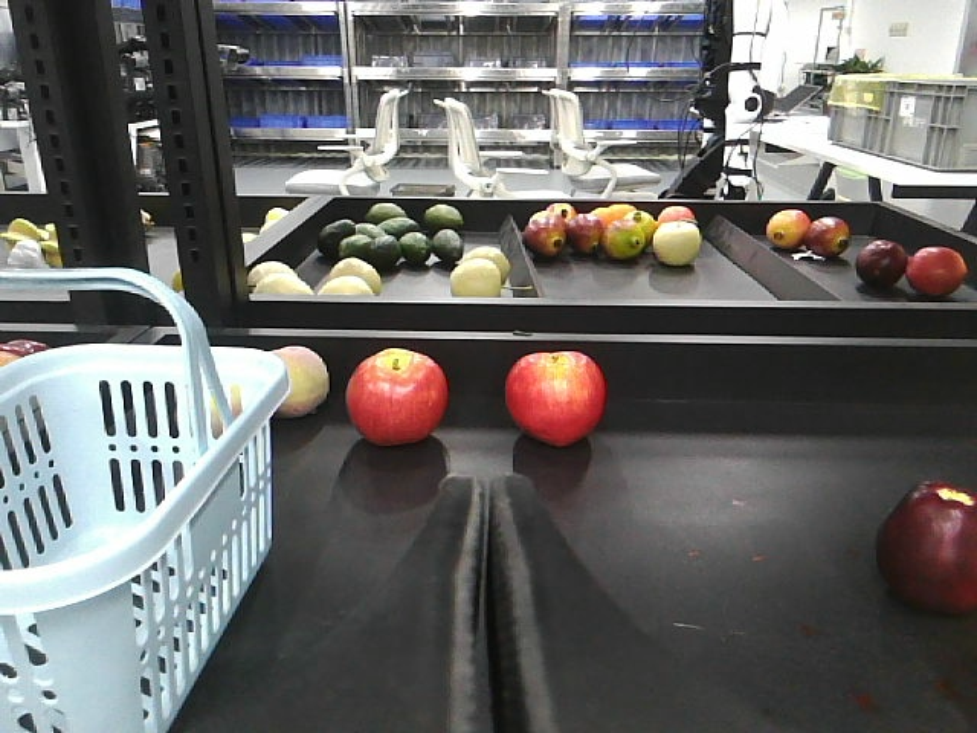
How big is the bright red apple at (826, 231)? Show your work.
Physical size ~ 7.1 cm
Opposite edges: (826, 217), (826, 257)
Size in the image = 257 - 217 = 40 px
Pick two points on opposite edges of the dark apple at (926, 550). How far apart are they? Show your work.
Physical size ~ 8.3 cm
Opposite edges: (926, 481), (926, 610)
Size in the image = 610 - 481 = 129 px
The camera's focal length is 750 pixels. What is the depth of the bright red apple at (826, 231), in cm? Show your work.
Distance from the camera = focal length * physical size / size in the image = 750 * 7.1 / 40 = 133.1 cm
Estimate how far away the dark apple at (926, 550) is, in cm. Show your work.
Distance from the camera = focal length * physical size / size in the image = 750 * 8.3 / 129 = 48.3 cm
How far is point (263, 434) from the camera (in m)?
0.521
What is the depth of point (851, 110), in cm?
237.7
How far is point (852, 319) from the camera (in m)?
0.906
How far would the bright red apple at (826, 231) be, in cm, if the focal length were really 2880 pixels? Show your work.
Distance from the camera = focal length * physical size / size in the image = 2880 * 7.1 / 40 = 511.2 cm
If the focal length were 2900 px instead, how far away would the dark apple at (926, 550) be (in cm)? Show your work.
Distance from the camera = focal length * physical size / size in the image = 2900 * 8.3 / 129 = 186.6 cm
